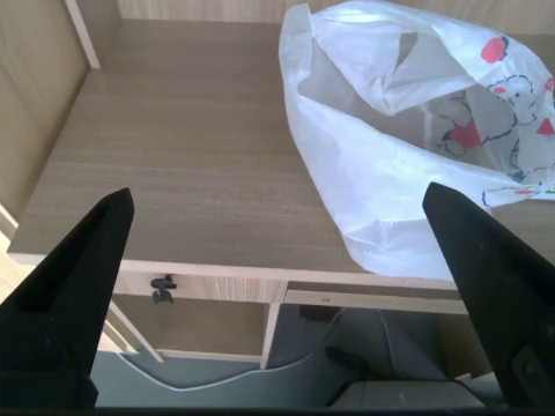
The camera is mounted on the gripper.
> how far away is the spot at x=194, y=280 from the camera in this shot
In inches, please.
18.7
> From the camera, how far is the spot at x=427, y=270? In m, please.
0.393
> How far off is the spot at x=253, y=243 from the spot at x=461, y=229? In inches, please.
13.1
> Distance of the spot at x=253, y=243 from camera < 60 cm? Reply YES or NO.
YES
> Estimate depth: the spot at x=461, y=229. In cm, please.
11.1
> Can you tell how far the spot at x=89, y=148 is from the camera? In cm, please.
49.1
